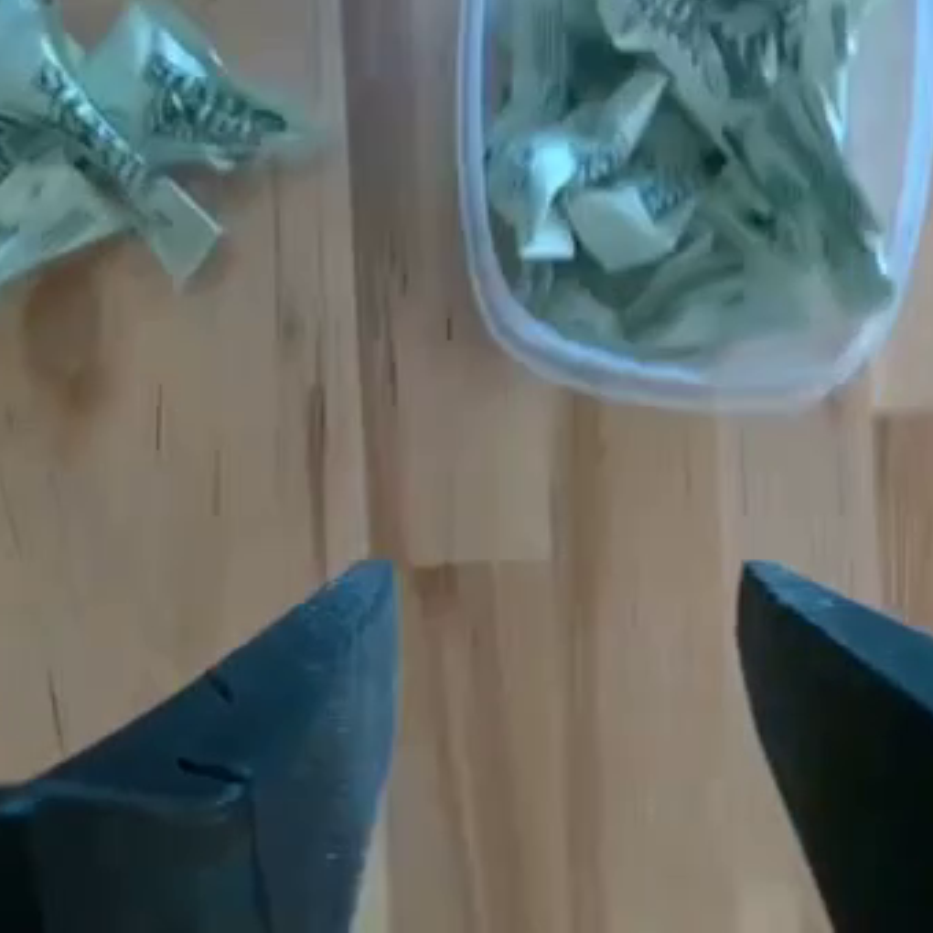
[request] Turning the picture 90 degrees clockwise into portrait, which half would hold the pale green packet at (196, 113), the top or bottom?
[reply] top
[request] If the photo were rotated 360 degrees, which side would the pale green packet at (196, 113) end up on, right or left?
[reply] left
